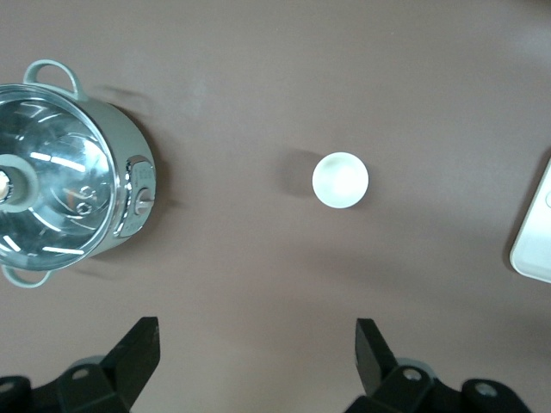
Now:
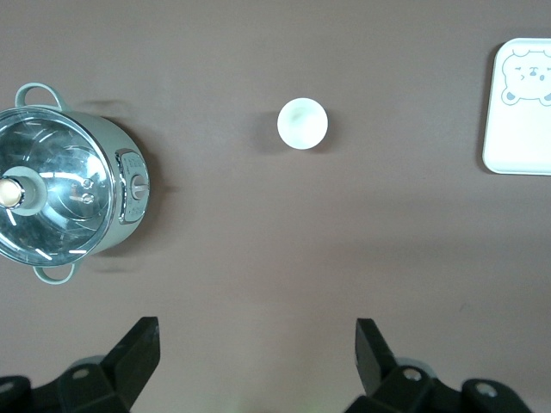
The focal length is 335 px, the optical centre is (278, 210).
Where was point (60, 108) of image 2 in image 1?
[75, 95]
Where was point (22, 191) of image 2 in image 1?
[10, 186]
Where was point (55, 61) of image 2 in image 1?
[81, 32]
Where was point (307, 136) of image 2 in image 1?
[341, 195]
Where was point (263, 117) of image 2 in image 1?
[296, 154]
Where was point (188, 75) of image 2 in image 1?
[226, 88]
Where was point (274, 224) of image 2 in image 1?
[278, 267]
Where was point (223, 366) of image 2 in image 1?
[186, 399]
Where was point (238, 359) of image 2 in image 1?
[203, 395]
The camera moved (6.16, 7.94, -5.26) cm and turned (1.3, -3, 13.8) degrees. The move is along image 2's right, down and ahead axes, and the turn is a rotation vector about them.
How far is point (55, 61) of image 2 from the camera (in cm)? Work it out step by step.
Match in image 1: (81, 32)
Lens distortion: small
Corrected for the turn = (81, 32) rotated by (-1.3, 3, -13.8) degrees = (72, 95)
Parallax in y = 95 - 61 = 34 px
Pixels from centre = 95 - 210 = -115 px
Depth = (focal length * move down - pixels from centre * move ahead) / parallax = (335 * 7.94 - (-115) * (-5.26)) / 34 = (2659.9 - 604.9) / 34 = 2055 / 34 = 60.4 cm
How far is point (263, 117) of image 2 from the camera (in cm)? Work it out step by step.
Match in image 1: (296, 154)
Lens distortion: small
Corrected for the turn = (296, 154) rotated by (-1.3, 3, -13.8) degrees = (300, 157)
Parallax in y = 157 - 117 = 40 px
Pixels from centre = 157 - 210 = -53 px
Depth = (focal length * move down - pixels from centre * move ahead) / parallax = (335 * 7.94 - (-53) * (-5.26)) / 40 = (2659.9 - 278.78) / 40 = 2381.12 / 40 = 59.5 cm
